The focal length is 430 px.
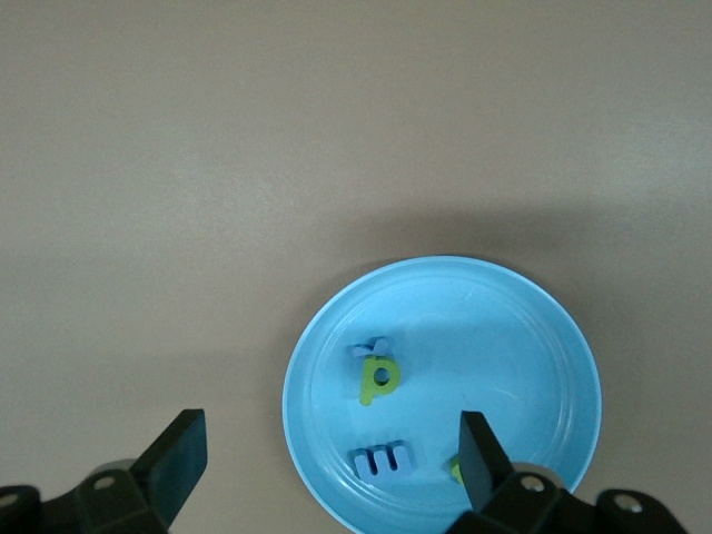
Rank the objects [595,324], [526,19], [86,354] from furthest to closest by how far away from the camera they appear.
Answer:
[86,354], [595,324], [526,19]

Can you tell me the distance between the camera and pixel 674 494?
11.67 inches

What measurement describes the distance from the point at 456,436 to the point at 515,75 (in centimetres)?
24.1

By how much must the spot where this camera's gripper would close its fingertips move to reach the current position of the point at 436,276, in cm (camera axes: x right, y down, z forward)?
(6.0, -5.9, 11.4)

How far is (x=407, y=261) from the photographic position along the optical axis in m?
0.259

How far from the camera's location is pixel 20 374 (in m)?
0.310

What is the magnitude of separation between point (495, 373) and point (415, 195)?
0.130m

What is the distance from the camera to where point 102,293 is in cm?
30.0

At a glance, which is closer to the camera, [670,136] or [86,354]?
[670,136]

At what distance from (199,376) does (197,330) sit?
3.3 cm

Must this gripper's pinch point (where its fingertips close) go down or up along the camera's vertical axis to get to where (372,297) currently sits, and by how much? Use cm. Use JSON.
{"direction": "up", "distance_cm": 4.5}

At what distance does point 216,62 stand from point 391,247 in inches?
6.50

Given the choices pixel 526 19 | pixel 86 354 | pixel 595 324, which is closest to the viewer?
pixel 526 19

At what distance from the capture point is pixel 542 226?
11.04 inches

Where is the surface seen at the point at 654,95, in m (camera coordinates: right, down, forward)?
(0.185, -0.111, 0.267)

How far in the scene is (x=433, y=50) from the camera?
0.270m

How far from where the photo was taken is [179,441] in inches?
5.07

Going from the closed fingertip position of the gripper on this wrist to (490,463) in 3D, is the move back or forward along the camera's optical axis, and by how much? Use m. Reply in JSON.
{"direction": "back", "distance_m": 0.048}

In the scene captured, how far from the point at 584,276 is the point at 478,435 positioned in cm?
19.5

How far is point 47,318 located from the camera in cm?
30.4

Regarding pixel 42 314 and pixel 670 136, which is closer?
pixel 670 136

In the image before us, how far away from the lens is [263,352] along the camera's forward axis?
0.299 m

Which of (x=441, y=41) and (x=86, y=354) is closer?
(x=441, y=41)

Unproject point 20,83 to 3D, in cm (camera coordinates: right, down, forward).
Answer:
(-22.6, -12.5, 28.5)

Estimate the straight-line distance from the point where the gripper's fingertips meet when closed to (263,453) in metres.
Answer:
0.170

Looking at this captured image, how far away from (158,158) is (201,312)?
10.7cm

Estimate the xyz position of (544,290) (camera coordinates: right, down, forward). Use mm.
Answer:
(123, 13, 285)
